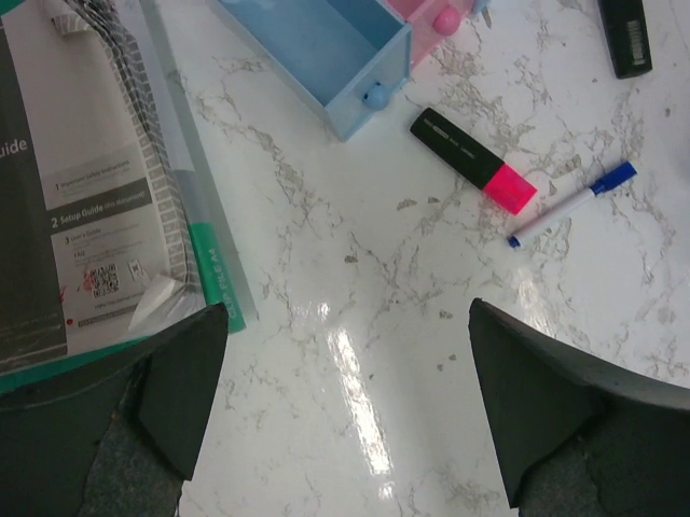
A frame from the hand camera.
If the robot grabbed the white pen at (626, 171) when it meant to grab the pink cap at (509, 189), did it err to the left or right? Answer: right
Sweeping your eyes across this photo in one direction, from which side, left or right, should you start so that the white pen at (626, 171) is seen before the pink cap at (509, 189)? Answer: right
